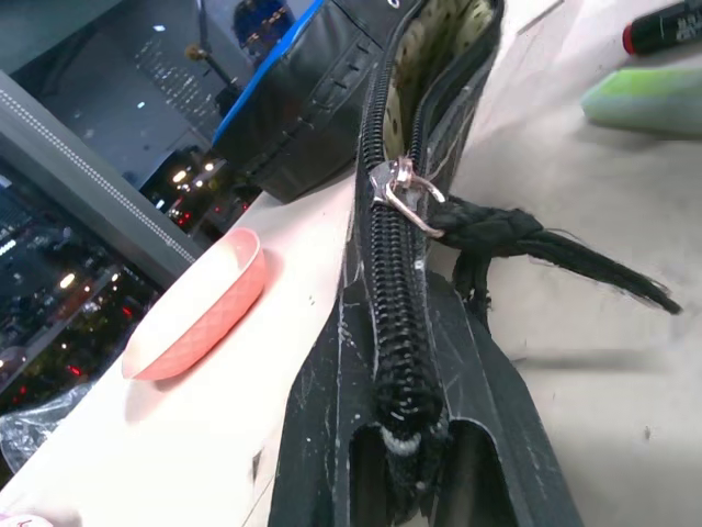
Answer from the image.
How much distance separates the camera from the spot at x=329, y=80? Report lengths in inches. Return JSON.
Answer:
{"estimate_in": 14.7}
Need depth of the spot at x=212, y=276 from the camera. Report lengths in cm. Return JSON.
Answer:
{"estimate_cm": 41.1}
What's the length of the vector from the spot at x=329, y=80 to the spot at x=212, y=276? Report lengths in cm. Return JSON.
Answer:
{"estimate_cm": 20.7}
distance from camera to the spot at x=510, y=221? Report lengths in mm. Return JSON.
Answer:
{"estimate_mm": 84}
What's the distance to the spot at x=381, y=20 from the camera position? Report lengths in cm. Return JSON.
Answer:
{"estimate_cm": 37.0}
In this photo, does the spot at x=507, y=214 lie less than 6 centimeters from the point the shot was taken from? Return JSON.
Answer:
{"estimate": false}
